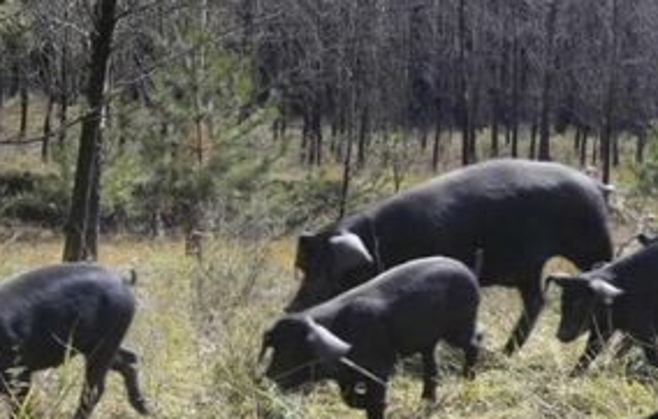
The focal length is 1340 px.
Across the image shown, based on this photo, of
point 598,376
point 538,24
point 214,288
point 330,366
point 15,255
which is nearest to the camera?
point 330,366

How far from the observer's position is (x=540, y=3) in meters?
35.6

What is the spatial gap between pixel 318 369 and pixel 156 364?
1733 millimetres

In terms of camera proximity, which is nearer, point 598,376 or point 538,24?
point 598,376

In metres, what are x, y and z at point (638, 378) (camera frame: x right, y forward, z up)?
(1.77, 7.86, -0.97)

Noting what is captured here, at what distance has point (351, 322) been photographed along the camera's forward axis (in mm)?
6844

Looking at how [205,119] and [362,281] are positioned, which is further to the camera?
[205,119]

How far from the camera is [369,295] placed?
7.01 meters

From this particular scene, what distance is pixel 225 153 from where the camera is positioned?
23.4 meters

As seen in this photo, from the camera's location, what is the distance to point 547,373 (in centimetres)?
802

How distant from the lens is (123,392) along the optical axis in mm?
7658

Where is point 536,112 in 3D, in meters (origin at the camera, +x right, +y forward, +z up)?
(6.78, 44.56, 3.20)

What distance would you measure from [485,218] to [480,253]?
0.81 feet

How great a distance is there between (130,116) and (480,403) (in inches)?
710

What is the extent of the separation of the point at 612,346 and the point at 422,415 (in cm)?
172

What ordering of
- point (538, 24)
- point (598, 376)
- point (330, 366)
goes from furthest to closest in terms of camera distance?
point (538, 24), point (598, 376), point (330, 366)

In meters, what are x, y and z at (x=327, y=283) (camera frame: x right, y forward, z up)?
(-0.01, 8.13, -0.45)

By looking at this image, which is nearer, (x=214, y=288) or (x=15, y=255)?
(x=214, y=288)

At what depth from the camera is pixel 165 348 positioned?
27.3ft

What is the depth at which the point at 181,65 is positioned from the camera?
23.4 metres

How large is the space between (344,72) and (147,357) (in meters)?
29.3

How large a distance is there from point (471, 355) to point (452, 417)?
861mm

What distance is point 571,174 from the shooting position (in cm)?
942
